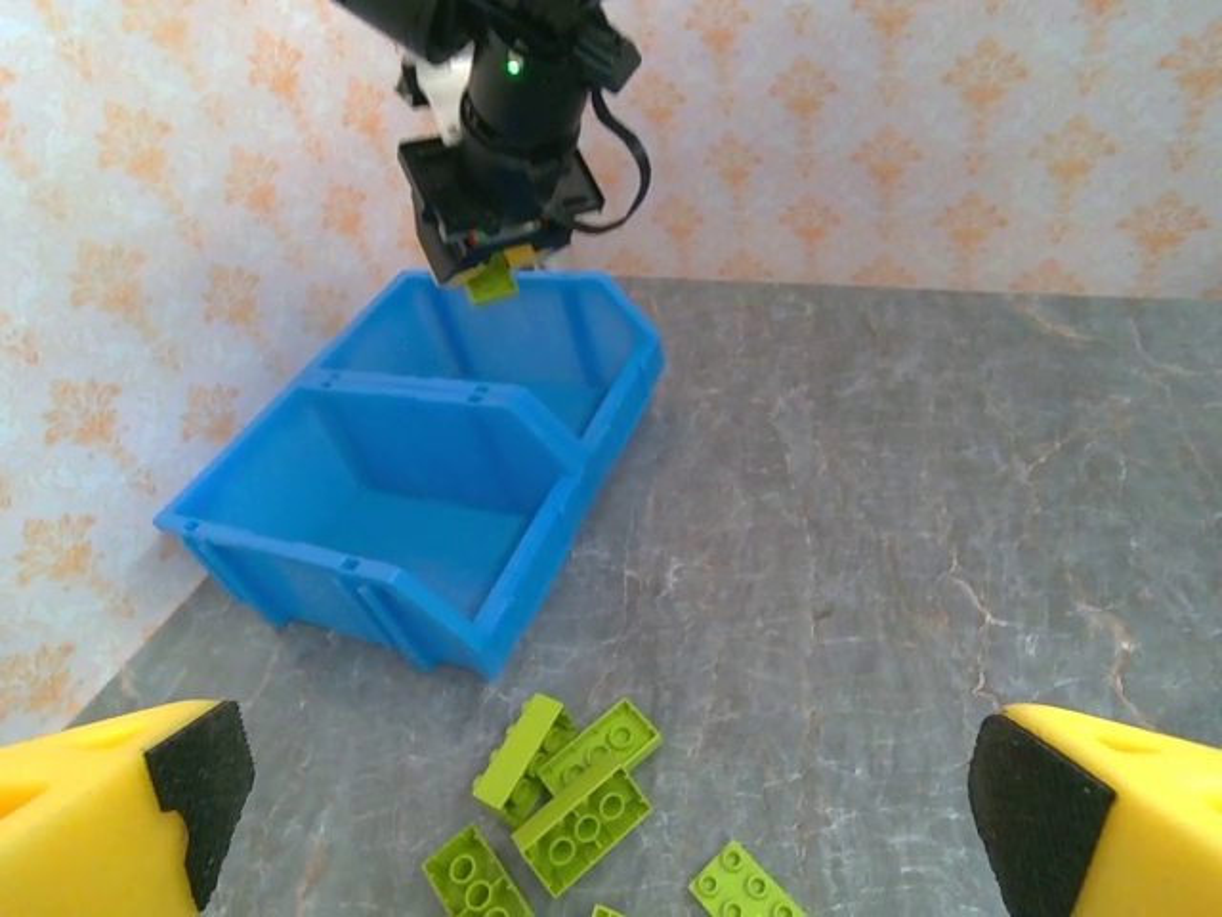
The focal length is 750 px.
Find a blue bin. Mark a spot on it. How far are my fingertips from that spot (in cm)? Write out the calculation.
Where the fingertips would meet: at (611, 738), depth ~ 9.4 cm
Blue bin: at (401, 505), depth ~ 60.9 cm
Ahead = object depth - fingertip depth = 60.9 - 9.4 = 51.5 cm
Right of the fingertips ~ -16.3 cm
Down from the fingertips ~ 0.2 cm
Distance = sqrt(ahead**2 + right**2 + down**2) = sqrt(51.5**2 + (-16.3)**2 + 0.2**2) = 54.0 cm
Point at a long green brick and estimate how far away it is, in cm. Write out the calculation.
Location: (600, 807)
Edge pixels: (531, 869), (633, 779)
Size in pixels = sqrt((633 - 531)**2 + (869 - 779)**2) = 136 px
Physical size ~ 6.5 cm
Distance = focal length * physical size / size in pixels = 750 * 6.5 / 136 = 35.8 cm
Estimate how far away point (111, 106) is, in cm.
50.7
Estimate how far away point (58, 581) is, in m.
0.52
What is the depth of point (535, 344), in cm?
65.8
